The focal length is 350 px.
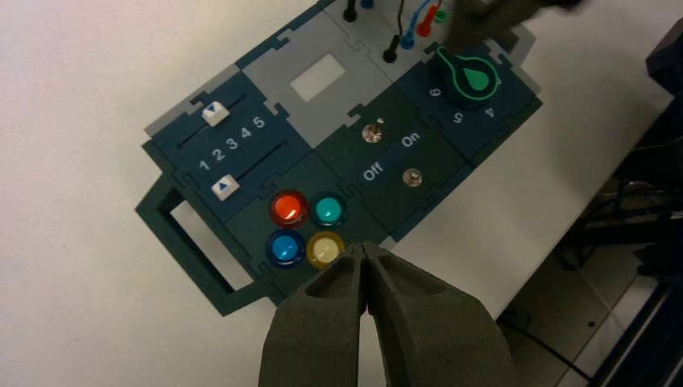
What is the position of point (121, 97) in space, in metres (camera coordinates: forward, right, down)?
(0.388, -0.246, -0.111)

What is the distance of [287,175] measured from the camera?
11.84 inches

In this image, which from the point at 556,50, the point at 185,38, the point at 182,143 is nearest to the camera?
the point at 182,143

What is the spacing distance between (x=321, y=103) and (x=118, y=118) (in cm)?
23.9

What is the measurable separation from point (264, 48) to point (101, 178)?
0.226 metres

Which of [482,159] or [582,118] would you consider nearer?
[482,159]

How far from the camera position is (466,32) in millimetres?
236

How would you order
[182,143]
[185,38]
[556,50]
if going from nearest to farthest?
[182,143], [185,38], [556,50]

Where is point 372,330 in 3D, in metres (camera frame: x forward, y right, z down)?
(0.361, 0.033, 0.139)

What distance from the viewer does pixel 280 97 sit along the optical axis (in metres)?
0.313

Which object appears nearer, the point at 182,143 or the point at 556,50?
the point at 182,143

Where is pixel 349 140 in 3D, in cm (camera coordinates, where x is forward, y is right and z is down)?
(31.1, 0.8, -4.9)

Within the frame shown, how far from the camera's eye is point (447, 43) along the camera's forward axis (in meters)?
0.258

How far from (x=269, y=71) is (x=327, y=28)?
70mm

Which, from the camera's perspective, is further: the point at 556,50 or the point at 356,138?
the point at 556,50

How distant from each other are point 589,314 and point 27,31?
31.41 inches

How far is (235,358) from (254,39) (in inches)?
13.96

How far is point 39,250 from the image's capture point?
0.354 m

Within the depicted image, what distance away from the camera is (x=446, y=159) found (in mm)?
315

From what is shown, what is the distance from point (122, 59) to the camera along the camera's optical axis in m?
0.396

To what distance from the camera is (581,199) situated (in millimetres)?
412

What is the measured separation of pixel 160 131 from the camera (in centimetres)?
29.8

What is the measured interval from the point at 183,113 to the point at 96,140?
15.1cm
